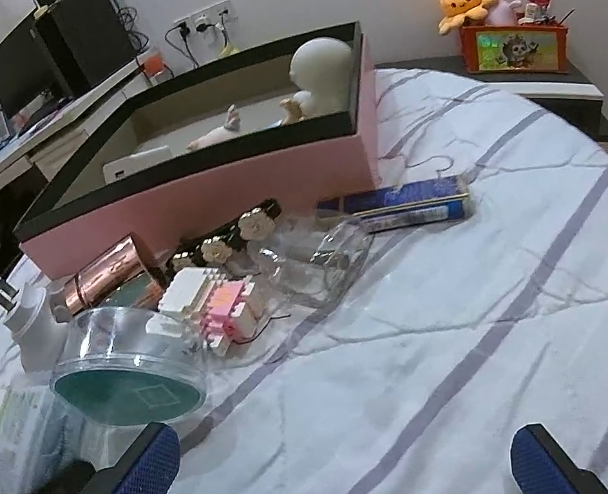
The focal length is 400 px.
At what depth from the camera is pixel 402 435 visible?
12.1cm

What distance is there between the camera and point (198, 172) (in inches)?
8.42

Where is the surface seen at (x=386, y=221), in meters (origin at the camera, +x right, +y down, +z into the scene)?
(0.041, -0.013, 0.196)

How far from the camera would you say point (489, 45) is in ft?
3.216

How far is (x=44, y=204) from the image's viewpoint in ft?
0.992

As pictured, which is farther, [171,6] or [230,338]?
[171,6]

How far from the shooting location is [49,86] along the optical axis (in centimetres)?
136.4

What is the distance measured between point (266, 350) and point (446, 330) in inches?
3.02

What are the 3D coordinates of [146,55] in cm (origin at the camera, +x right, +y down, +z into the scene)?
(-61.7, -76.6, 133.9)

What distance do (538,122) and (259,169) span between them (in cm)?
19.2

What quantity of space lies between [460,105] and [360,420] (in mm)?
241

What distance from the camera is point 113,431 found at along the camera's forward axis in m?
0.163

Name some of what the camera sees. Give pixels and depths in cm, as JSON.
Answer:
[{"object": "white doll", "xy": [322, 74], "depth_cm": 25.7}]

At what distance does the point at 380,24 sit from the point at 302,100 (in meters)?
1.177

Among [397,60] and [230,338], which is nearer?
[230,338]

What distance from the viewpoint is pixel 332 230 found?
0.636ft

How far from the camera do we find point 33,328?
0.617ft
